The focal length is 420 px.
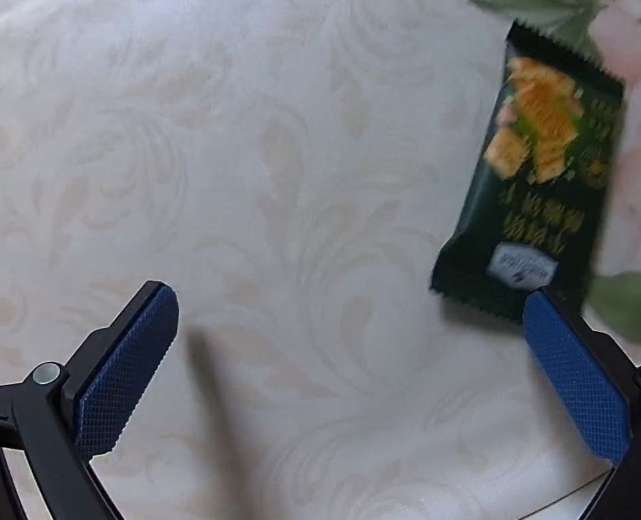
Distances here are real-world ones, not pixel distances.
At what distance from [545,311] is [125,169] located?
0.129 meters

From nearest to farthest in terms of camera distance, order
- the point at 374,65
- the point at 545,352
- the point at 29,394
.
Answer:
the point at 29,394 → the point at 545,352 → the point at 374,65

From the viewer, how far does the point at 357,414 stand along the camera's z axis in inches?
4.30

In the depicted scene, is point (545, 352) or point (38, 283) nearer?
point (545, 352)

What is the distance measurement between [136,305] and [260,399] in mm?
42

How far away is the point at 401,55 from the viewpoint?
0.385ft

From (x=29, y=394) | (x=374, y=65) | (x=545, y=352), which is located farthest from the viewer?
(x=374, y=65)

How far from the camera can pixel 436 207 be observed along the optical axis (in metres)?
0.113

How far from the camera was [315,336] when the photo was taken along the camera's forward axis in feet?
0.370

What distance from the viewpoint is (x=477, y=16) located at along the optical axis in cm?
11.6

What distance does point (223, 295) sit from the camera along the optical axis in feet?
0.379

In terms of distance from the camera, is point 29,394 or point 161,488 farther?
point 161,488

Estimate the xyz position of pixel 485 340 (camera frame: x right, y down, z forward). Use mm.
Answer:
(46, 25, 111)

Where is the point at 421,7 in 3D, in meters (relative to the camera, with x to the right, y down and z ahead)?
(0.034, -0.084, 0.118)

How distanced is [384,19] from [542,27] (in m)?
0.059

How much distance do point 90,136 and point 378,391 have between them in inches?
4.81

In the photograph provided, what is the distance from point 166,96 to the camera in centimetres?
12.2

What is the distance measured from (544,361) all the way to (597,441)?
31 mm

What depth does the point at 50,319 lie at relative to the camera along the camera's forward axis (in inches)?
4.71

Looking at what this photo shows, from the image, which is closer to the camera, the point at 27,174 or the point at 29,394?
the point at 29,394

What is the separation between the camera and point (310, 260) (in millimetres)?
115

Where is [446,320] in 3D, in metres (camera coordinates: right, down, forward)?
(0.034, 0.018, 0.111)
